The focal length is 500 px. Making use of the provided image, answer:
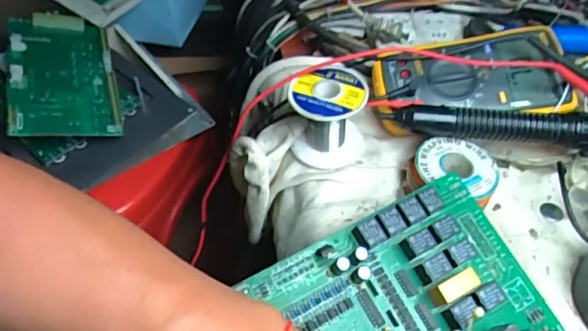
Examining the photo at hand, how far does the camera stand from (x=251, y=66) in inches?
23.47

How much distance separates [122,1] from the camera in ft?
2.275

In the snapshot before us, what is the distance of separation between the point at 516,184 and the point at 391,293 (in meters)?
0.181

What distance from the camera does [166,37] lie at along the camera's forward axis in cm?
77.5

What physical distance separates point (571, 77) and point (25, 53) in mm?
588

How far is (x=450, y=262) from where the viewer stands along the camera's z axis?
344 millimetres

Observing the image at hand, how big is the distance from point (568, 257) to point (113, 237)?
347 mm

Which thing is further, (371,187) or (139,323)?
(371,187)

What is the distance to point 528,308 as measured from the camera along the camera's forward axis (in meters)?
0.352

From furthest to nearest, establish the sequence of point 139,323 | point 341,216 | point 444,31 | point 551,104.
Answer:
point 444,31 > point 551,104 > point 341,216 > point 139,323

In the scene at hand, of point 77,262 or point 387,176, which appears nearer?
point 77,262

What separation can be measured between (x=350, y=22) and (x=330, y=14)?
0.025 m

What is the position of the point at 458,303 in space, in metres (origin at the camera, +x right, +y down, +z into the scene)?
(0.109, 0.092, 0.330)

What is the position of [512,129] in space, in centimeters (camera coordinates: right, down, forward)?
(18.1, -3.0, 41.3)

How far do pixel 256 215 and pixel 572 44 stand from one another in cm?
36.7

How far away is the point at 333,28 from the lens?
56.0 centimetres

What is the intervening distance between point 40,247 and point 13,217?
0.068ft

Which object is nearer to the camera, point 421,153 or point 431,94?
point 421,153

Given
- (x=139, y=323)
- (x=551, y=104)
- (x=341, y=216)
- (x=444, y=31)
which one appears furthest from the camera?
(x=444, y=31)

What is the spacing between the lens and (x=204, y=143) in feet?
2.434

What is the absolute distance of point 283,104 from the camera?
0.492m

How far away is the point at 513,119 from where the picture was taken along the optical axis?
0.413 meters

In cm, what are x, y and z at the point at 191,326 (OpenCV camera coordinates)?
(-5.1, 8.0, 24.7)
